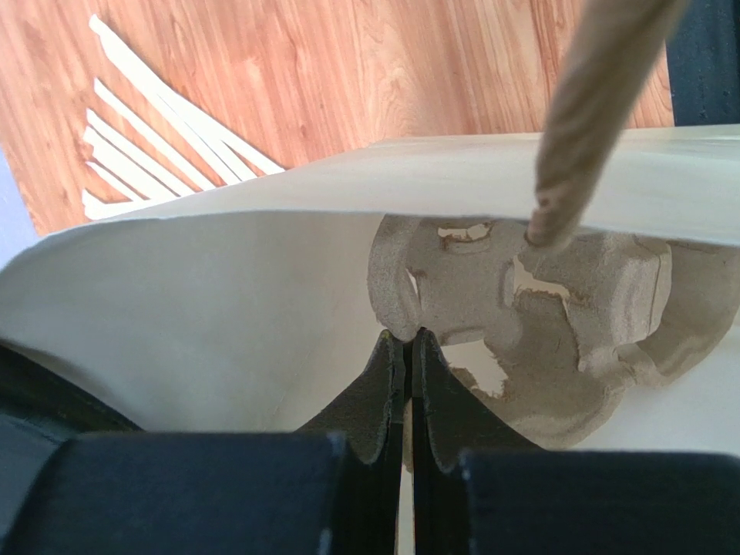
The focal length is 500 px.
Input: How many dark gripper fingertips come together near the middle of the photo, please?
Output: Two fingertips
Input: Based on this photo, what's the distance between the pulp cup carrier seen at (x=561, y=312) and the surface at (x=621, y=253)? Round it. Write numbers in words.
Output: three centimetres
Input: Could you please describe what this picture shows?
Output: A dark gripper reaches into an open white bag or bin holding a grey-brown moulded pulp cup carrier, with pale strips lying on a wood-grain surface nearby.
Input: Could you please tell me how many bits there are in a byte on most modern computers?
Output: Eight bits
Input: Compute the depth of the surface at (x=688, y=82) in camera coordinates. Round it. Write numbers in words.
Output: twenty-seven centimetres
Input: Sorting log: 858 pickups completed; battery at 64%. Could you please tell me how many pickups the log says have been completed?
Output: The log says 858 pickups have been completed.
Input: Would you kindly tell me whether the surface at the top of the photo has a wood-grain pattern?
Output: Yes, it has a wood-grain pattern.
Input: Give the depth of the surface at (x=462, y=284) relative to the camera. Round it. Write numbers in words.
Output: fifteen centimetres
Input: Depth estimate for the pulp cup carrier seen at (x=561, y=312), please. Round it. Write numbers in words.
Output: sixteen centimetres
